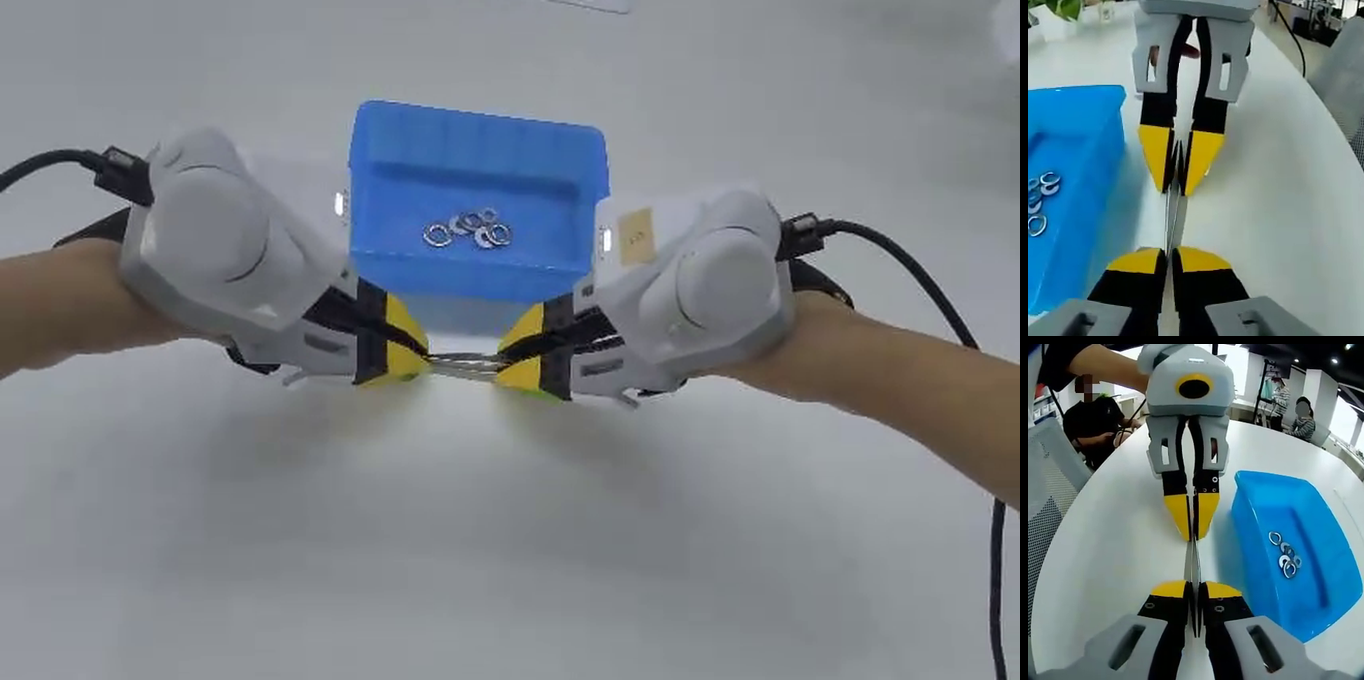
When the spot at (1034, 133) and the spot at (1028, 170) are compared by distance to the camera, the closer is the spot at (1028, 170).
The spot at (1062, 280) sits 3.1 in from the camera.
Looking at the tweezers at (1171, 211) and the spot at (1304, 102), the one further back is the spot at (1304, 102).
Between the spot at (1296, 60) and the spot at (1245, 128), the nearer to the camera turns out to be the spot at (1245, 128).
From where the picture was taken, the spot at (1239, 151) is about 7.7 in away.
